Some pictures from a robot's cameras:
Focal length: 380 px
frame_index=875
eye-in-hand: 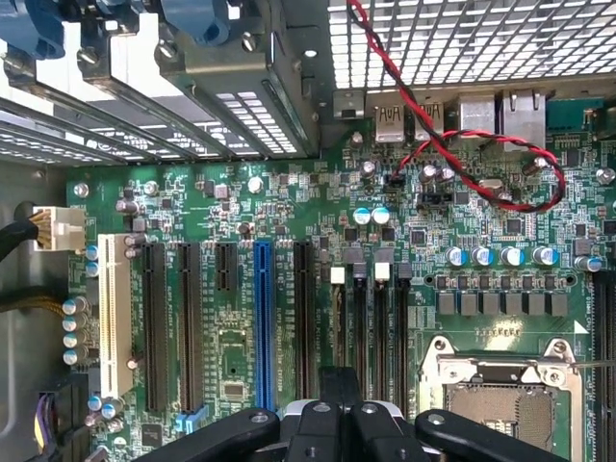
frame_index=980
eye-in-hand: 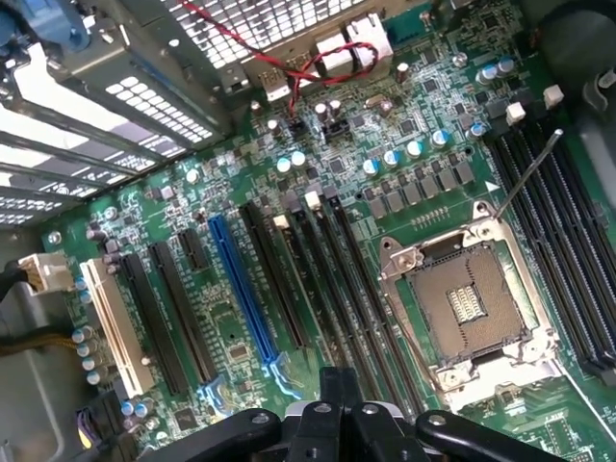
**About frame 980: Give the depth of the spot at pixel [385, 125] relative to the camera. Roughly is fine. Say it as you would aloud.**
Two hundred twenty-one millimetres

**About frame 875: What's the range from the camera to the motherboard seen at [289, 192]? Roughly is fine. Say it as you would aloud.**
Two hundred millimetres

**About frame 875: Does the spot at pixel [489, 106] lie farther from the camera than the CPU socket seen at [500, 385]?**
No

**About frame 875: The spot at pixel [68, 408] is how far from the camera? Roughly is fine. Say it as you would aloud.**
One hundred ninety-eight millimetres

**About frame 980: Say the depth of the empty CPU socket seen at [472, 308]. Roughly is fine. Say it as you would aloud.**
Two hundred sixteen millimetres

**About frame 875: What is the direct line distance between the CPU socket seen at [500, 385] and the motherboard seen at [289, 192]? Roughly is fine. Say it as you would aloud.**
One hundred forty-three millimetres

